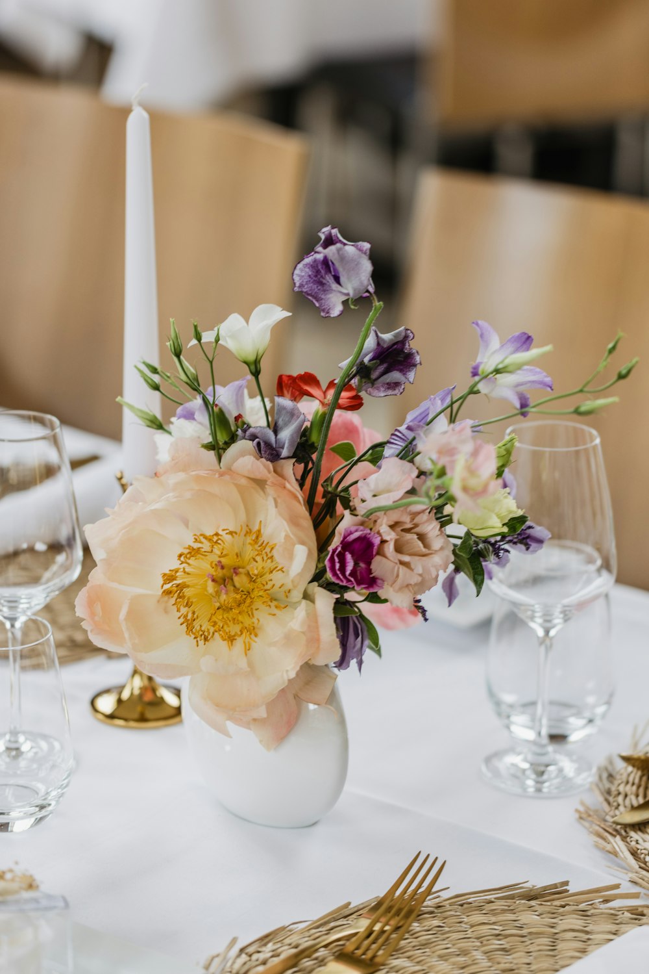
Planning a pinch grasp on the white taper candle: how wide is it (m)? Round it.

0.02 m

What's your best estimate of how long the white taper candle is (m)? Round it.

0.23 m

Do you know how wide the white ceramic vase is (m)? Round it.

0.08 m

